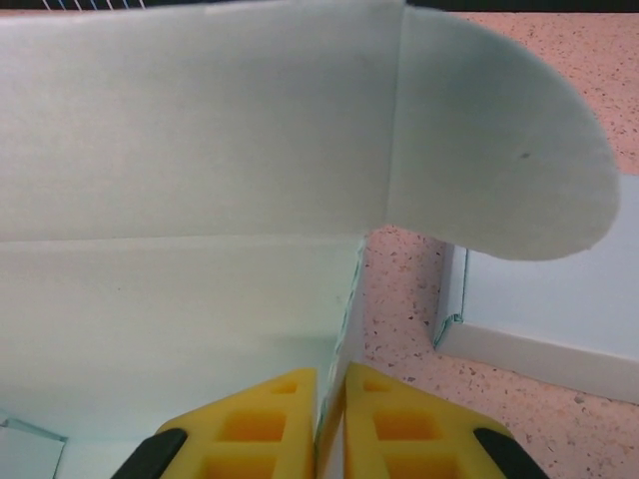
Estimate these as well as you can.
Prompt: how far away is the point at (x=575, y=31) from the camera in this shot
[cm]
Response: 33.9 centimetres or so.

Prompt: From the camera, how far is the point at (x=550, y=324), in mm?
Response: It's roughly 162 millimetres from the lens.

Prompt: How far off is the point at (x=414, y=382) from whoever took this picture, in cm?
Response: About 19.2 centimetres from the camera.

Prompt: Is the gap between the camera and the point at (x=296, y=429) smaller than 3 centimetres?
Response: No.

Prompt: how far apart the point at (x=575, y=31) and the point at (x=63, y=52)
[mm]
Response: Somewhere around 415 millimetres.

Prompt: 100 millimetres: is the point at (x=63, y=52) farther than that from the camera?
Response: No.

